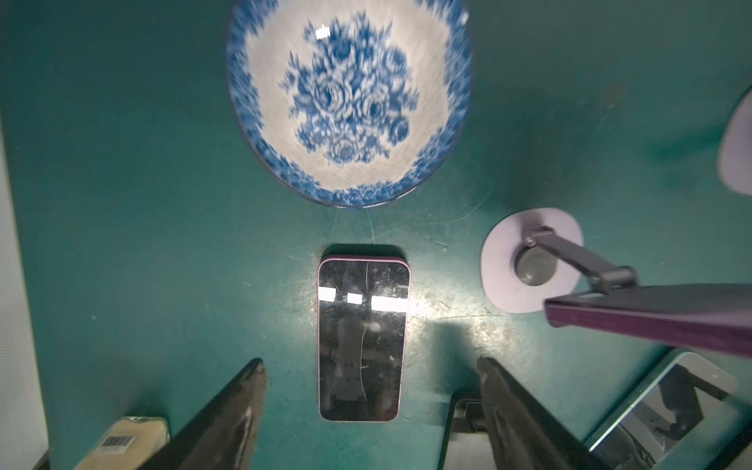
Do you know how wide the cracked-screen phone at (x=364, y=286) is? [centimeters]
7.1 cm.
